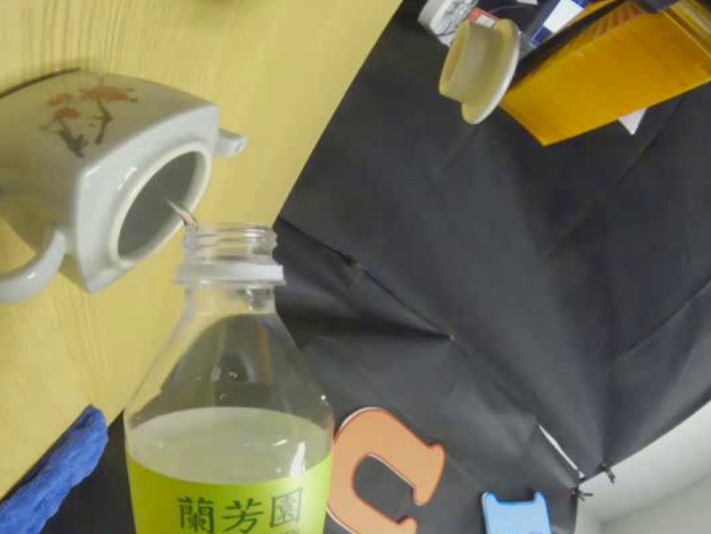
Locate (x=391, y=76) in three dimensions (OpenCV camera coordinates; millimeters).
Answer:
(125, -554, 1004)

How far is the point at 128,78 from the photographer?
128mm

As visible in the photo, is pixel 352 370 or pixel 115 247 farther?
pixel 352 370

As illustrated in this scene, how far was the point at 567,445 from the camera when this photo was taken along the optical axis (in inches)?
52.39

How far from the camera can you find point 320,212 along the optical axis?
103.2 centimetres

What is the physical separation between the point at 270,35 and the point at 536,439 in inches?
56.01

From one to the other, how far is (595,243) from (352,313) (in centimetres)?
79.2

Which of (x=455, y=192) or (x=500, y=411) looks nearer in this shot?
(x=455, y=192)

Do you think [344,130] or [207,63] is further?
[344,130]

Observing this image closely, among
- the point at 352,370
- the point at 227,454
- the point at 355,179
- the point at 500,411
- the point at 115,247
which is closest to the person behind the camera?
the point at 227,454

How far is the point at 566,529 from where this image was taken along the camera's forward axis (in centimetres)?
110.4

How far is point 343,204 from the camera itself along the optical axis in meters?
1.017

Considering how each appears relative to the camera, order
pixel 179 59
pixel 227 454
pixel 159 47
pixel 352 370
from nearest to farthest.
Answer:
pixel 227 454 → pixel 159 47 → pixel 179 59 → pixel 352 370

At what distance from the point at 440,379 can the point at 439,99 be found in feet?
2.643

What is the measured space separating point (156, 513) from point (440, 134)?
1.112m

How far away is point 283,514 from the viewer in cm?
8.4

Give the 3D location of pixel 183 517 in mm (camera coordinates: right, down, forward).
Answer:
(-37, 64, 76)

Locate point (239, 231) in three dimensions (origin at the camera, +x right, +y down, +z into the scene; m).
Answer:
(-0.029, -0.011, 0.108)

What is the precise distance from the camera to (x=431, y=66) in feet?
3.195

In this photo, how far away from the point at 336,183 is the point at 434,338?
1.676ft

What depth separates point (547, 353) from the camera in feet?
3.765

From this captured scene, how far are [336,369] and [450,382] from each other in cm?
37.6

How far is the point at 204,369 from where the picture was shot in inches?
3.74
